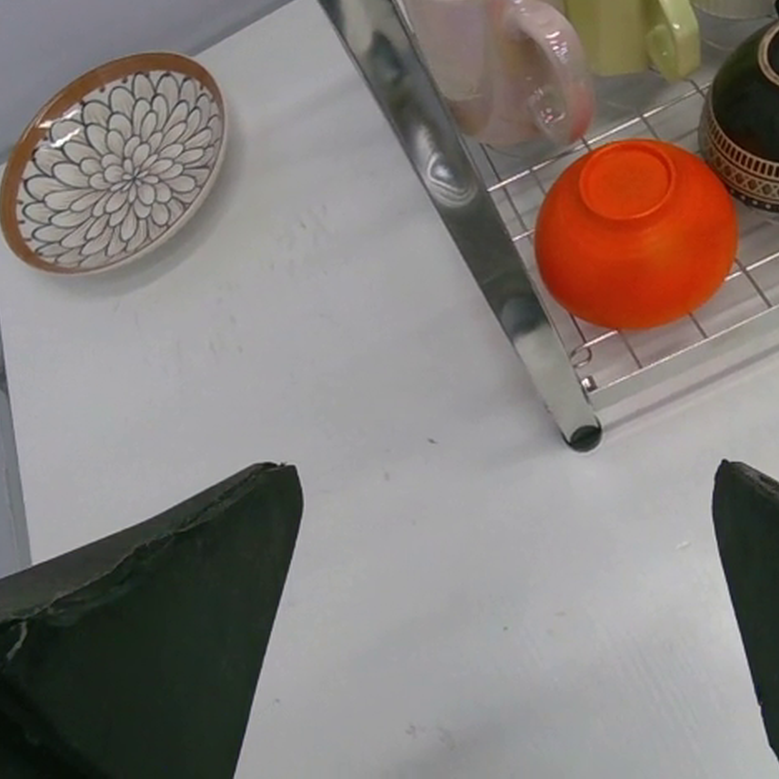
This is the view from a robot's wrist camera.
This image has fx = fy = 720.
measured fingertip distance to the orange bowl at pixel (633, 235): 23.6 centimetres
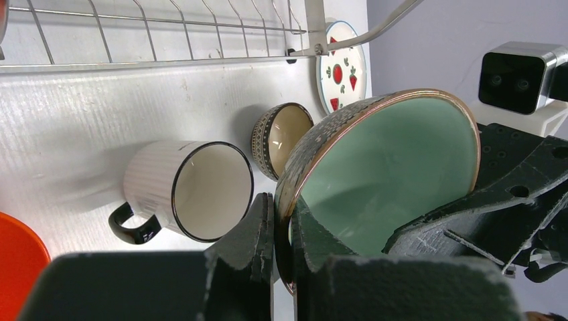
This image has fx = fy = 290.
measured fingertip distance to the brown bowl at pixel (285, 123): 27.7 centimetres
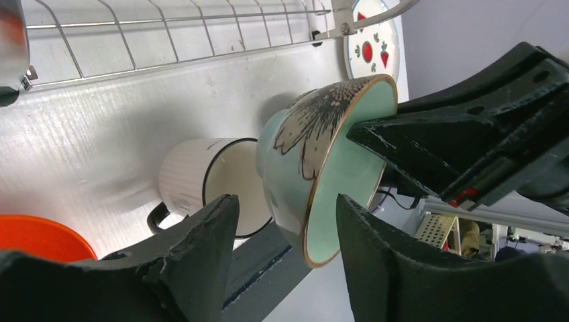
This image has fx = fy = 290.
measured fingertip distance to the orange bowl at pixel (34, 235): 17.5 centimetres
